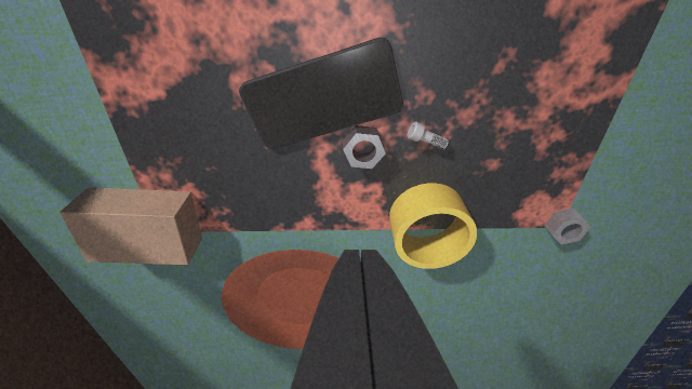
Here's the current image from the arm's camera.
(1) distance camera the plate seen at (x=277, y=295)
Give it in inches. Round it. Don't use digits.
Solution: nineteen inches
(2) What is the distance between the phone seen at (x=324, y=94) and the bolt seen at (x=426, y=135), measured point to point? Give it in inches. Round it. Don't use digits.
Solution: four inches
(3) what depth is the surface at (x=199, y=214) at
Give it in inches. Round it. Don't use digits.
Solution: sixteen inches
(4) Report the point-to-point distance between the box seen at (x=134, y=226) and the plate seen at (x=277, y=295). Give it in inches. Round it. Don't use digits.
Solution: nine inches
